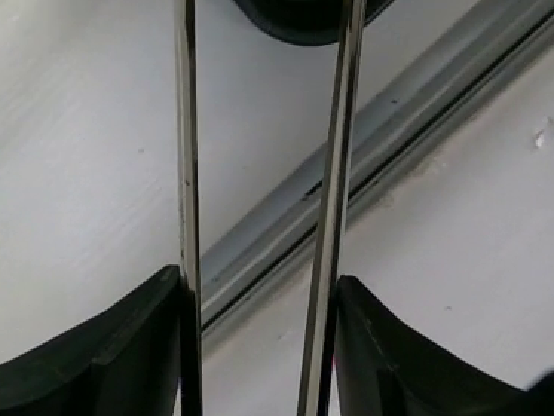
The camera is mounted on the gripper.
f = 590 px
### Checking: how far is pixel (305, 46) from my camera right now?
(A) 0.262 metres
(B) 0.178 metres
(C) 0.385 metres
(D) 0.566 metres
A

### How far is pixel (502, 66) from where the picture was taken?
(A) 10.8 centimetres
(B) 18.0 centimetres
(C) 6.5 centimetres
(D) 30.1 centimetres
D

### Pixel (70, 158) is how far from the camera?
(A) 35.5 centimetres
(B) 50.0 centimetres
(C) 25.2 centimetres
C

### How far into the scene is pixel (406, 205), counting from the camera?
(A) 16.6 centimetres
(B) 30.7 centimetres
B

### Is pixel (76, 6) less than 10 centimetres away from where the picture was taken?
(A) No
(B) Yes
A

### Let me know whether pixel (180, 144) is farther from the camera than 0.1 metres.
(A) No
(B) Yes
B

